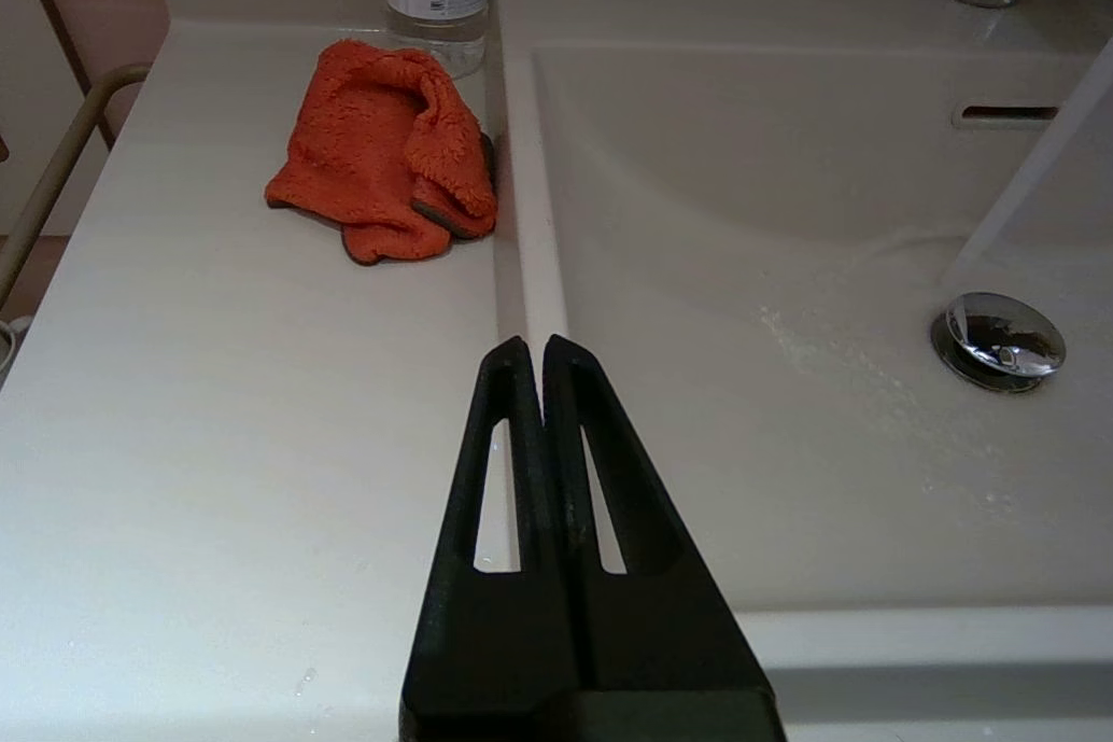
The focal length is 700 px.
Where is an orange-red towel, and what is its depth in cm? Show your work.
Location: (384, 170)
Edge pixels: (357, 262), (438, 65)
Apparent size = √((438 − 357)² + (262 − 65)²) = 213 px
Actual size ≈ 10.6 cm
Depth = focal length × actual size / apparent size = 700 × 10.6 / 213 = 34.8 cm
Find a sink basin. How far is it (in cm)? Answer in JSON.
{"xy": [920, 509], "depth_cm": 34.5}
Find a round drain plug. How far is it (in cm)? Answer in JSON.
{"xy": [997, 343], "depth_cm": 41.1}
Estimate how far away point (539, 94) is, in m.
0.38
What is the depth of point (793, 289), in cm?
43.9
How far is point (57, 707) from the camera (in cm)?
22.8
